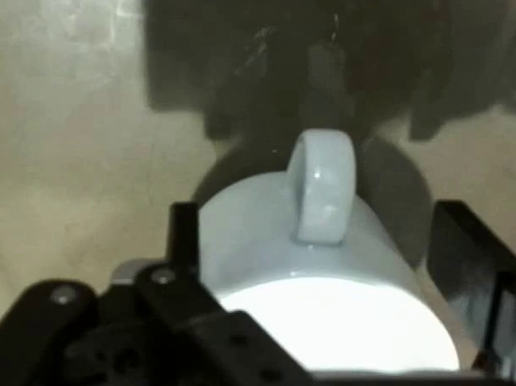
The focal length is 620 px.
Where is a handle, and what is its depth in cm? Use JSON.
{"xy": [322, 160], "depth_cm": 15.7}
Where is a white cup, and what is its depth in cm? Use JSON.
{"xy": [302, 264], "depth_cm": 15.6}
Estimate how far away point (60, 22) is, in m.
0.199
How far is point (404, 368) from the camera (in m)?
0.162
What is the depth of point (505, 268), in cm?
12.9
